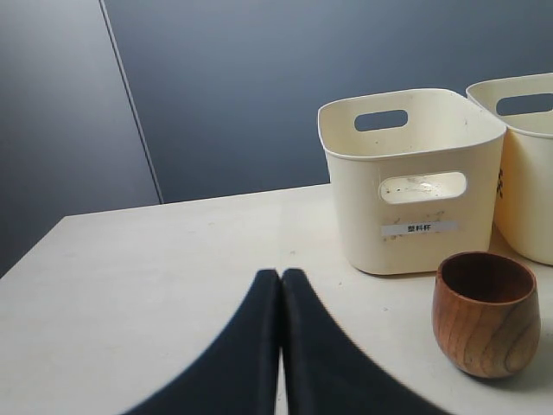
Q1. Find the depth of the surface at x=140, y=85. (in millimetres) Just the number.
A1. 1004

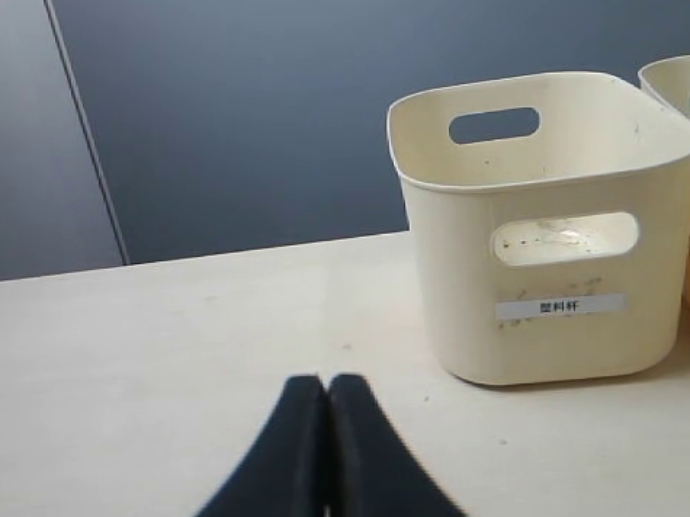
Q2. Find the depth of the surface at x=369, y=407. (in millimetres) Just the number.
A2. 102

